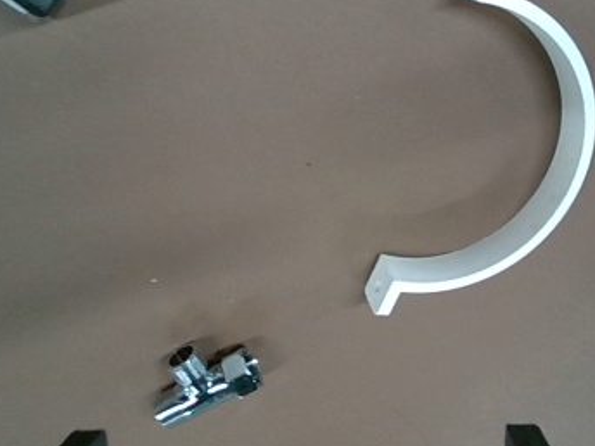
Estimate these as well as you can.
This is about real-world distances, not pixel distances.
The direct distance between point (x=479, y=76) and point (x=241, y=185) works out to one hundred thirty-two millimetres.
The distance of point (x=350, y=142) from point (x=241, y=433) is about one hundred eighty-five millimetres.
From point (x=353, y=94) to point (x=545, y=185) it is one hundred twenty-one millimetres.
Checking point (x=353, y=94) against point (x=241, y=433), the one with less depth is point (x=353, y=94).
